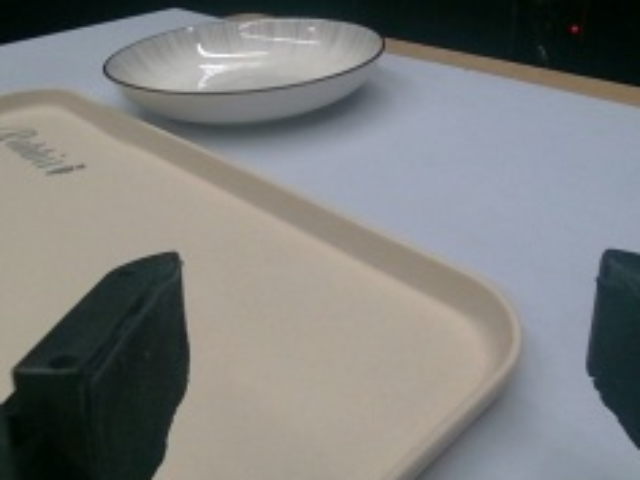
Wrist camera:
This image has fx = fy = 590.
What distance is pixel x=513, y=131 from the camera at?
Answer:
32.9 cm
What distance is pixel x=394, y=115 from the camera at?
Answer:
35.9 cm
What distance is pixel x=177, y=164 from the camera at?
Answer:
30.6 cm
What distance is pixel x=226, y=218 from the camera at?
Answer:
26.0 cm
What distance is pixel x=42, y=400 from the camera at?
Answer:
6.4 cm
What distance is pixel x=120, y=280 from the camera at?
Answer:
8.5 cm
